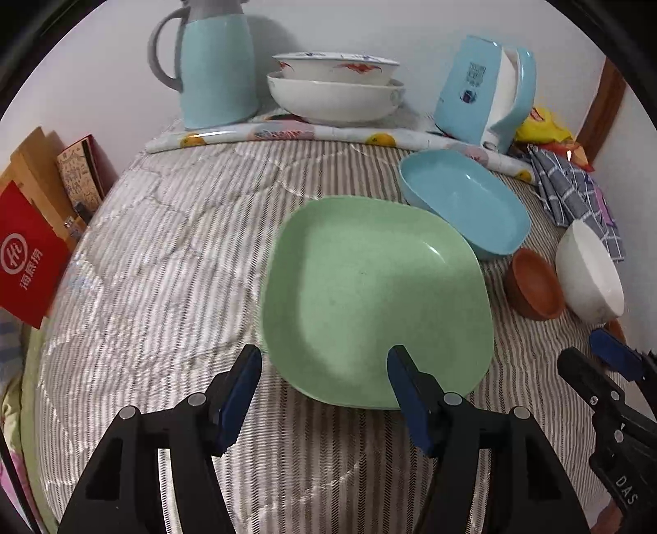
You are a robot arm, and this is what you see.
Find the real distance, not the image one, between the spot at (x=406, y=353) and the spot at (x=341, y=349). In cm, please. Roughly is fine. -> 5
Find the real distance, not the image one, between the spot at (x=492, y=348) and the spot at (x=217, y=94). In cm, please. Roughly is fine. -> 41
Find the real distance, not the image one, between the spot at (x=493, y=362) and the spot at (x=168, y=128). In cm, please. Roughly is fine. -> 54
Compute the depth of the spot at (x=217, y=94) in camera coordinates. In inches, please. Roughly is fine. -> 10
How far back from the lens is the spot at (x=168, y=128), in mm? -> 310
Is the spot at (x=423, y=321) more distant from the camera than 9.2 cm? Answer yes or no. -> Yes
